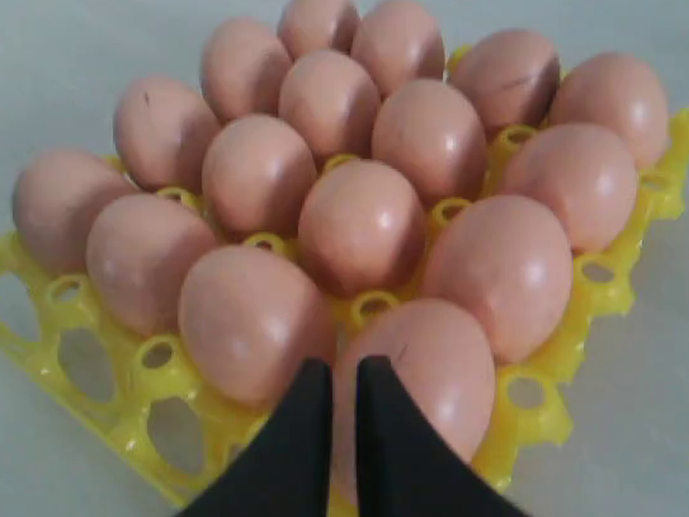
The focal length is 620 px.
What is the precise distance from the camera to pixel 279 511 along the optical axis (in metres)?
0.072

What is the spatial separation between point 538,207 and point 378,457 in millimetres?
110

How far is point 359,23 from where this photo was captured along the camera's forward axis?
273mm

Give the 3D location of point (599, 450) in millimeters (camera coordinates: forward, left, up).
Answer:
(196, -78, -59)

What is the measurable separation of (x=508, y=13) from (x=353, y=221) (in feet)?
0.817

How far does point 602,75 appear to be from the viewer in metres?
0.211

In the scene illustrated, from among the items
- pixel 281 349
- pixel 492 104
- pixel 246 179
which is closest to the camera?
pixel 281 349

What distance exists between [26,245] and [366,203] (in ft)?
0.375

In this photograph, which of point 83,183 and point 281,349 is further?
point 83,183

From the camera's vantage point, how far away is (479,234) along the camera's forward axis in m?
0.168

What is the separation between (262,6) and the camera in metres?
0.406

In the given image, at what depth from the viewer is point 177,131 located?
0.223 metres

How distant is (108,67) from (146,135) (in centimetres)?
18.7

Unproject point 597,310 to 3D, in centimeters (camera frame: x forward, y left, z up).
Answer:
(18.2, -7.3, -1.5)

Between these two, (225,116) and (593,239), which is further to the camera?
(225,116)

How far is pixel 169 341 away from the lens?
175 millimetres

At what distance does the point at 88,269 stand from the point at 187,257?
0.102 ft

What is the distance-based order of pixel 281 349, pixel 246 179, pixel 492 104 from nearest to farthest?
pixel 281 349, pixel 246 179, pixel 492 104

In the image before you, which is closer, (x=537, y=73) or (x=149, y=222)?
(x=149, y=222)

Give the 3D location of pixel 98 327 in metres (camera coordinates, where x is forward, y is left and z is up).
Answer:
(0.188, 0.073, -0.020)

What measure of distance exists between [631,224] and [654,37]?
0.186m

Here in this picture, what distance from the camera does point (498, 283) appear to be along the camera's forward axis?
0.159m

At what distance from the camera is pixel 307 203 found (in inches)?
7.44
